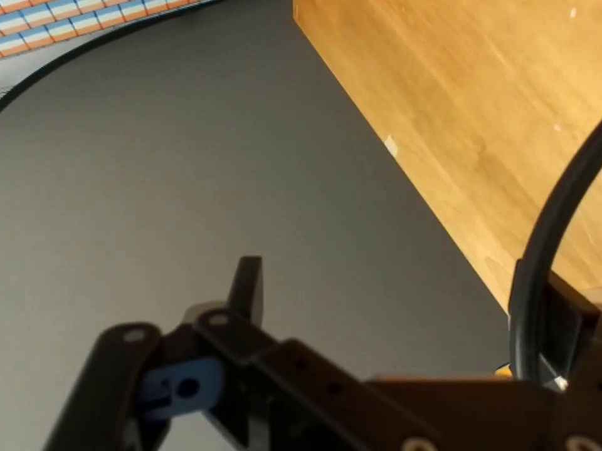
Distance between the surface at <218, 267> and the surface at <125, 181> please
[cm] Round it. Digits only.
26

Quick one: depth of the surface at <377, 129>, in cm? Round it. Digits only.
56

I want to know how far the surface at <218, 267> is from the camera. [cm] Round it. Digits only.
76

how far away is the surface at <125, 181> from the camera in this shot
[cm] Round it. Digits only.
85

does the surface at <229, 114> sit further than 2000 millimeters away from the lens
no

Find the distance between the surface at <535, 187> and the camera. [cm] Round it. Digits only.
36

